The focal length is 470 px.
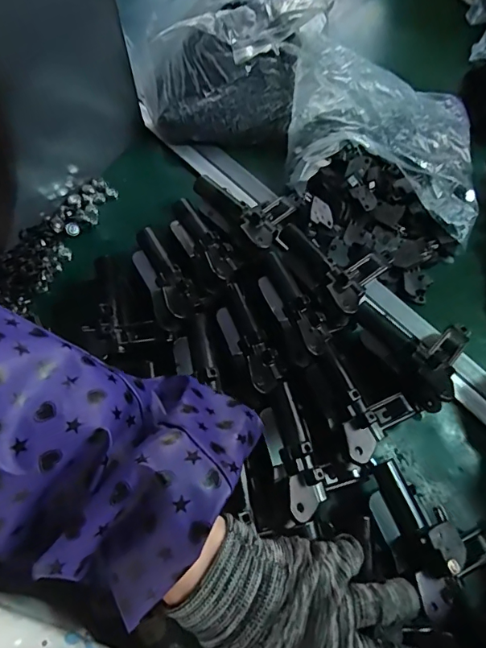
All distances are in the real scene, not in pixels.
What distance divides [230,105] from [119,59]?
0.111m

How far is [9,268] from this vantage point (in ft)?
1.331

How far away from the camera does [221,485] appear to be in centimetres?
21.9

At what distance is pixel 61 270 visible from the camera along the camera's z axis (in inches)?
16.79

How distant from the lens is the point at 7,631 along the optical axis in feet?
0.707

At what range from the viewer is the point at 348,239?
0.429 meters

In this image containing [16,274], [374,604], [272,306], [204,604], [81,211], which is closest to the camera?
[204,604]

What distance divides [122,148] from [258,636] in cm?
44.1

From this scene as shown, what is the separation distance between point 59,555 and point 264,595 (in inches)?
4.14

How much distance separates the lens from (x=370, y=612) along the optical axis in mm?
254

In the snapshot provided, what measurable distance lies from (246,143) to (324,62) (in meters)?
0.104

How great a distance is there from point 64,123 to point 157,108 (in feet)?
0.292

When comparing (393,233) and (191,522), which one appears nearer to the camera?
(191,522)

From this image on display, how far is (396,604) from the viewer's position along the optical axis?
0.258m

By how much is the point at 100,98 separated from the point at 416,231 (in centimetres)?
32.8

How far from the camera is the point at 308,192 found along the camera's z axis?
419 mm

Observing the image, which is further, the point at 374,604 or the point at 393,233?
the point at 393,233

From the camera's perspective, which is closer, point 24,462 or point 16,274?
point 24,462

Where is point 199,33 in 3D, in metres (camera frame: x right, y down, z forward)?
(-0.039, -0.261, 0.418)

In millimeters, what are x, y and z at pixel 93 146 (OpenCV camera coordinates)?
(-148, -177, 464)

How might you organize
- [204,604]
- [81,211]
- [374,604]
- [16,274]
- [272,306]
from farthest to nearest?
1. [81,211]
2. [16,274]
3. [272,306]
4. [374,604]
5. [204,604]

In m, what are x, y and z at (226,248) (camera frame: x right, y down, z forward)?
(-0.013, -0.060, 0.372)

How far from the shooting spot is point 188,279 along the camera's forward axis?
1.221 ft
